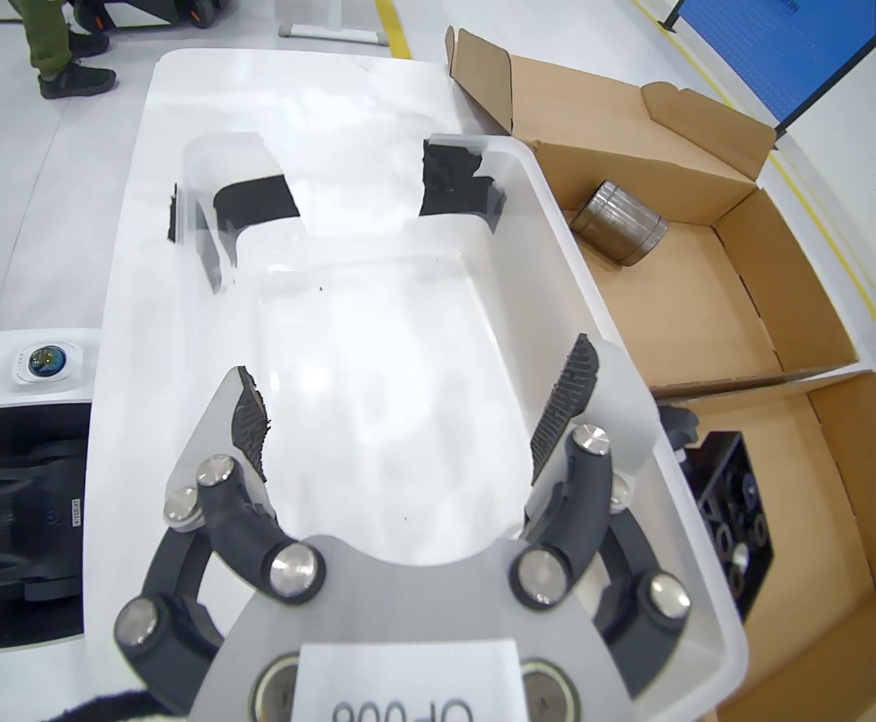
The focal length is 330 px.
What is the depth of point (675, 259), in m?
0.340
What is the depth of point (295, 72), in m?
0.331
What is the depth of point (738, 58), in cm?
185.9
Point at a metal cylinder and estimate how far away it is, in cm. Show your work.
Location: (620, 221)
Endpoints: (587, 202), (651, 250)
Size in pixels = sqrt((651 - 587)**2 + (250 - 202)**2) = 80 px
True size ~ 7.1 cm
Depth = focal length * true size / size in pixels = 330 * 7.1 / 80 = 29.3 cm
